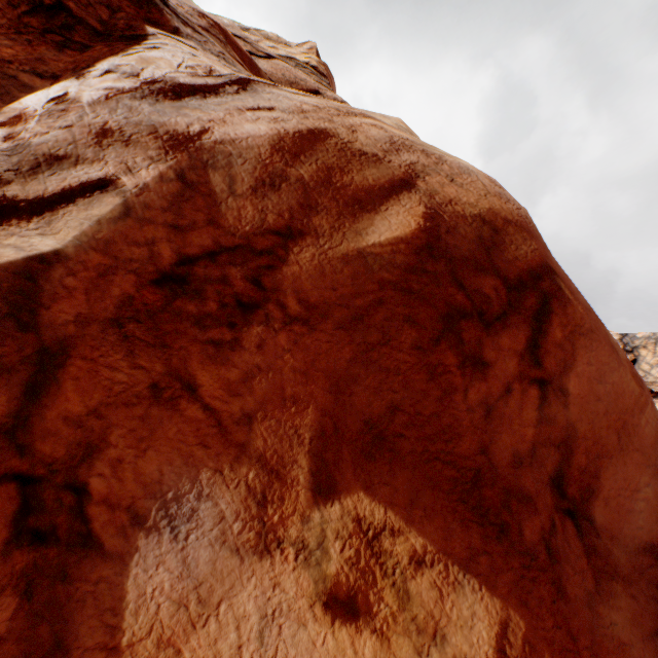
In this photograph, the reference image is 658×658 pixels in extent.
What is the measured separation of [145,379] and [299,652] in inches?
96.4

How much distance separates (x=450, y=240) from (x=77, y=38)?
6817mm

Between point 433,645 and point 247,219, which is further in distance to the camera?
point 247,219

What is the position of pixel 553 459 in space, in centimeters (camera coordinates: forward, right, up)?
(387, 264, -153)

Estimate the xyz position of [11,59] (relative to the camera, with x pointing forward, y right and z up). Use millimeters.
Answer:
(4648, -4481, 3813)

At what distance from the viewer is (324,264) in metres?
3.66

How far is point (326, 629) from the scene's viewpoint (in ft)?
8.26

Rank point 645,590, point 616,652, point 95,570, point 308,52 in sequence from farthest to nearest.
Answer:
point 308,52, point 645,590, point 616,652, point 95,570

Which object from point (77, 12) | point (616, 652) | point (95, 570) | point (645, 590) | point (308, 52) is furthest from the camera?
point (308, 52)

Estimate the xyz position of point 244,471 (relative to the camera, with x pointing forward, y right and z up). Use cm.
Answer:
(290, -75, -126)

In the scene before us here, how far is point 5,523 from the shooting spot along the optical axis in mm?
2285

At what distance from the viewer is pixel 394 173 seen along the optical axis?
4312 millimetres

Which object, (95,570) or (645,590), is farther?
(645,590)

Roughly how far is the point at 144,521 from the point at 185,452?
55 centimetres

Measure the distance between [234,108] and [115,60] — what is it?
210 cm

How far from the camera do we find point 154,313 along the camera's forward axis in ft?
10.4

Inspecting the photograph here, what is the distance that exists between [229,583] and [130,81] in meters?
5.91

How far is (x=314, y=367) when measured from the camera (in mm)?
3398

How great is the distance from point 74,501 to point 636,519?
238 inches

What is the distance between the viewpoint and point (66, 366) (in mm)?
2779

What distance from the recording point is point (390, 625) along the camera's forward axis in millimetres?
2639

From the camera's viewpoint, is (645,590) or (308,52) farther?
(308,52)

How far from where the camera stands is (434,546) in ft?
10.1
